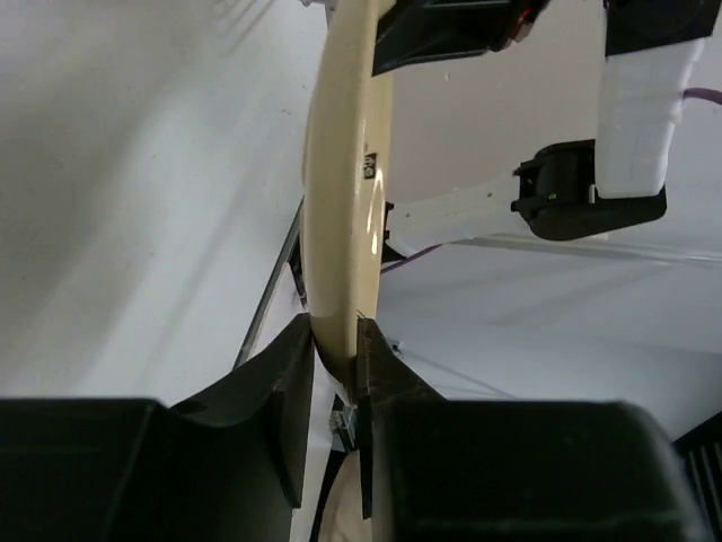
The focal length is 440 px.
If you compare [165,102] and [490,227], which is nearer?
[165,102]

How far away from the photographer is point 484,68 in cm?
75.5

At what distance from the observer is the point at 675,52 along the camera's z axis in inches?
11.16

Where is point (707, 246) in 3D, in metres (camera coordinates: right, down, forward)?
(0.757, -0.061, 0.933)

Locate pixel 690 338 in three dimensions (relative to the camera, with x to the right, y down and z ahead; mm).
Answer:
(1038, 192, 1343)

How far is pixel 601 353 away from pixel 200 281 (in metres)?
1.585

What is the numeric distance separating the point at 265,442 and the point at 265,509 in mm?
12

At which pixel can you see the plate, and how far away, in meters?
(344, 169), 0.107 meters

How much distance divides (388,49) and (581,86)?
699mm

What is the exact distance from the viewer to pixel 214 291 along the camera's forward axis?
0.430 m

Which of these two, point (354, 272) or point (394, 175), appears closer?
point (354, 272)

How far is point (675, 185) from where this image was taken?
0.829 meters

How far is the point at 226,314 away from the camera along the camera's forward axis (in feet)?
1.507

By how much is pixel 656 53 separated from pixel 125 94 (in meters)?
0.347

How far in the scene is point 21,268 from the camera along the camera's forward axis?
0.228 meters

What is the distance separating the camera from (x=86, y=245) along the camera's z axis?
26.8cm

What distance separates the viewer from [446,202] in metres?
0.573

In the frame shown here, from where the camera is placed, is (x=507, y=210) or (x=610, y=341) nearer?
(x=507, y=210)
